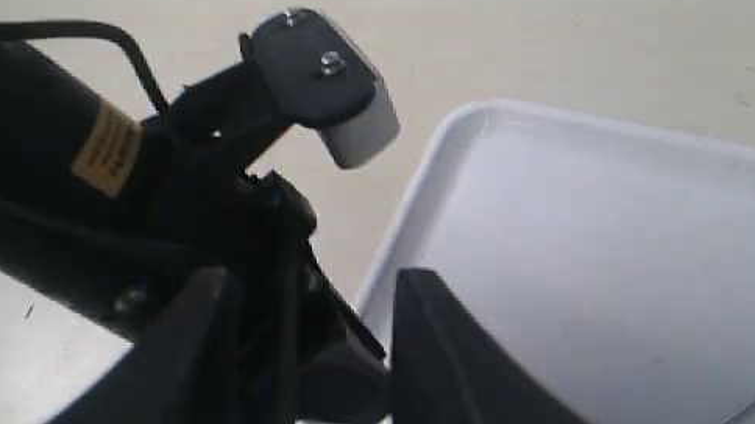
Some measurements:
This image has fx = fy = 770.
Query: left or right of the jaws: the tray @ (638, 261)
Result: Right
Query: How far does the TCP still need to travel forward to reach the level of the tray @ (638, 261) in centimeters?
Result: ~19.3 centimeters
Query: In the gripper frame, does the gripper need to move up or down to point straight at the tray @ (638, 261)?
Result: Down
